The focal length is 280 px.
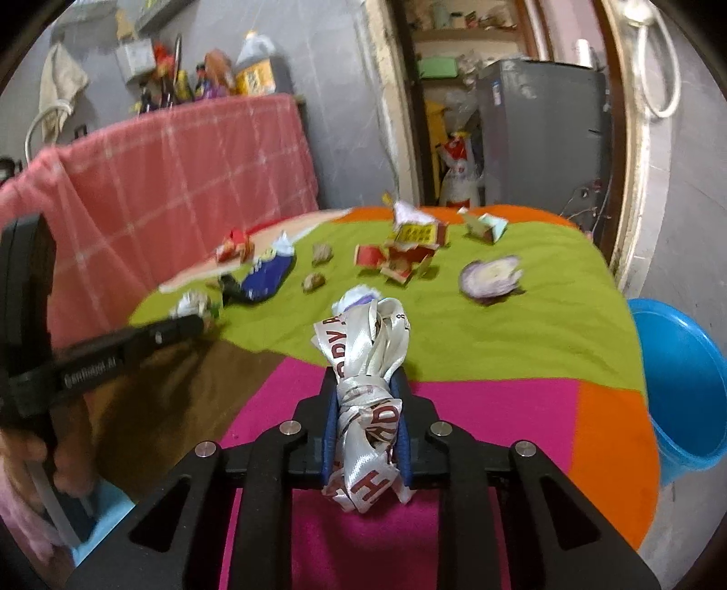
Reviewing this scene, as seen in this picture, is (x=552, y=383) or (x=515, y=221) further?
(x=515, y=221)

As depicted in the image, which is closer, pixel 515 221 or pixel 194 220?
pixel 515 221

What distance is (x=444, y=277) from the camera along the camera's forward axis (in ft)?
0.72

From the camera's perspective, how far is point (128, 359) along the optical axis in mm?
105

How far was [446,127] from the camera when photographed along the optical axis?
1339 mm

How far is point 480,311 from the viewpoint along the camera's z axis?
0.17m

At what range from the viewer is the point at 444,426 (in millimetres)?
78

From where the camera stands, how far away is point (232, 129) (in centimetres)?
38.3

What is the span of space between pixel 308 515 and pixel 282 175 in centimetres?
59.0

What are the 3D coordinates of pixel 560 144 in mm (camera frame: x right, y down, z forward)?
(750, -594, 718)

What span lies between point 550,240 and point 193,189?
18.00 inches

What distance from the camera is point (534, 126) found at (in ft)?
2.36

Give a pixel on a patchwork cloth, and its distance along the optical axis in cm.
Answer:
[523, 327], 14.5 cm

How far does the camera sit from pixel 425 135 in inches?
49.78

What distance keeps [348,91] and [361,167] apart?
0.22m

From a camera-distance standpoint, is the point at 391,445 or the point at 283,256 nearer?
the point at 391,445

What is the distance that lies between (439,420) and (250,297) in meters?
0.19

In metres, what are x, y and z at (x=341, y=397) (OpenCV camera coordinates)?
(-0.007, 0.036, 0.100)
